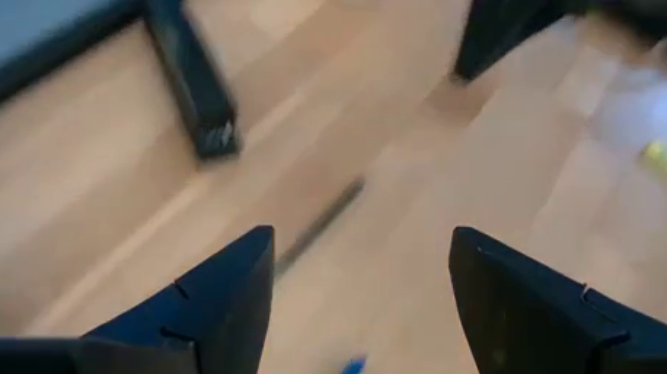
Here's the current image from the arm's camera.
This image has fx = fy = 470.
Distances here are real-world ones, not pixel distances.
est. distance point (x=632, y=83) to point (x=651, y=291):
24.6 cm
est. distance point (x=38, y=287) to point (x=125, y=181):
9.0 cm
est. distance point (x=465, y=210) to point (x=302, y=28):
23.1 cm
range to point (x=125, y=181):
34.5 cm
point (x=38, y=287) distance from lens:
30.0 cm
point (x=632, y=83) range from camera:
52.4 cm
